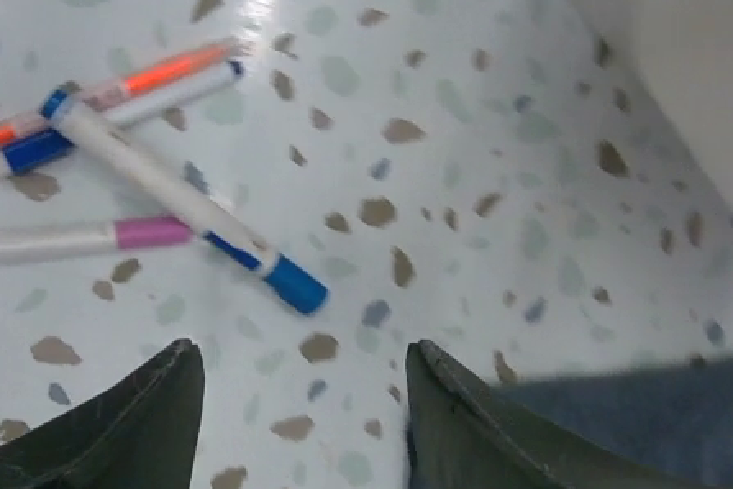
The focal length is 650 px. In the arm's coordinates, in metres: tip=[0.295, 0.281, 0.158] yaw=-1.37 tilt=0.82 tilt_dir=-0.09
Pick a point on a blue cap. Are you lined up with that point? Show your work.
Blue cap: pixel (300, 291)
Where the gripper would land if lowered vertically: (207, 285)
Offset right in the picture: about 0.040 m
Offset up in the picture: about -0.003 m
Picture right, in the arm's axes = (cos(yaw), sin(yaw)) = (cos(-1.37), sin(-1.37)) = (0.199, -0.980)
Picture up, in the arm's axes = (-sin(yaw), cos(yaw)) = (0.980, 0.199)
Move = offset right * picture right + offset up * picture up = 0.040 * (0.199, -0.980) + (-0.003) * (0.980, 0.199) = (0.005, -0.040) m
Target = tip + move = (0.295, 0.281) + (0.005, -0.040) = (0.300, 0.241) m
Distance to move = sqrt(0.005^2 + (-0.040)^2) = 0.040 m
Lined up (within 0.02 m)? 0.040 >= 0.02, so no
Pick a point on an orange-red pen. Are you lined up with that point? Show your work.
Orange-red pen: pixel (110, 94)
Where the gripper would land if lowered vertically: (207, 285)
Offset right in the picture: about -0.041 m
Offset up in the picture: about 0.082 m
Picture right, in the arm's axes = (cos(yaw), sin(yaw)) = (cos(-1.37), sin(-1.37)) = (0.199, -0.980)
Picture up, in the arm's axes = (-sin(yaw), cos(yaw)) = (0.980, 0.199)
Move = offset right * picture right + offset up * picture up = -0.041 * (0.199, -0.980) + 0.082 * (0.980, 0.199) = (0.072, 0.056) m
Target = tip + move = (0.295, 0.281) + (0.072, 0.056) = (0.367, 0.337) m
Distance to move = sqrt(0.072^2 + 0.056^2) = 0.091 m
Lined up (within 0.02 m)? 0.091 >= 0.02, so no
